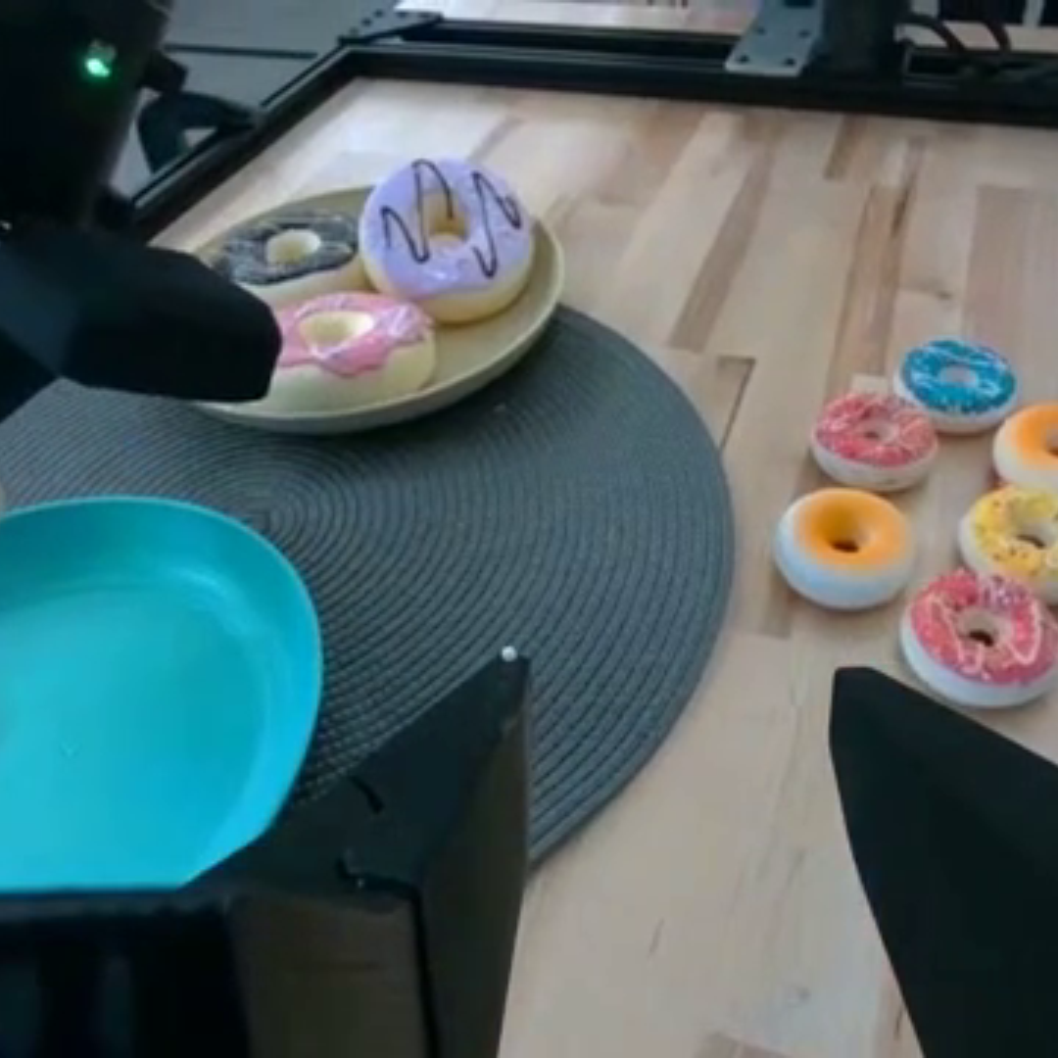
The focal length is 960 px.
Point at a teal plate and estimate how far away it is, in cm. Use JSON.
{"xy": [107, 645], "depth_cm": 33.0}
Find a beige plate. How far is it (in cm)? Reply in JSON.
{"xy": [486, 354], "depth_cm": 43.2}
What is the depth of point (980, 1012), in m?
0.08
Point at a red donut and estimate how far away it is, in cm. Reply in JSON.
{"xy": [983, 633], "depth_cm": 31.2}
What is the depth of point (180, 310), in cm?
22.5
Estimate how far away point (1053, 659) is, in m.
0.29
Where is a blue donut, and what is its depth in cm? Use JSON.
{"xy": [974, 395], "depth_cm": 38.0}
